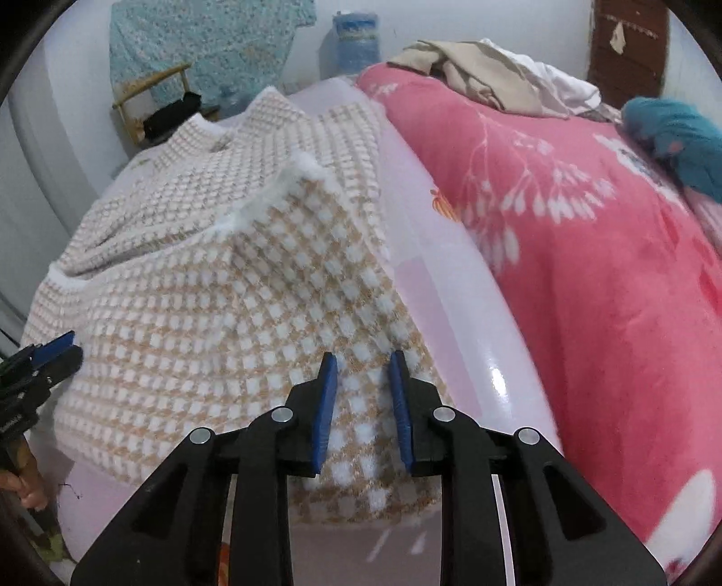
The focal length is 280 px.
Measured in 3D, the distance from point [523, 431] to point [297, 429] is 0.063 meters.
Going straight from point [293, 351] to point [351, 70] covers 1.741 meters.
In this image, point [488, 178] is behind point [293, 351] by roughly 0.083 meters.
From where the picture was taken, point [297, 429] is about 0.068 meters away.
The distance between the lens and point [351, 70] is 1.228 meters.
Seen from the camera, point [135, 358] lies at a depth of 0.114 meters.
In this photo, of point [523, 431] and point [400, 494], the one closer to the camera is point [523, 431].
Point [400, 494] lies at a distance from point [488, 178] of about 0.231 meters.
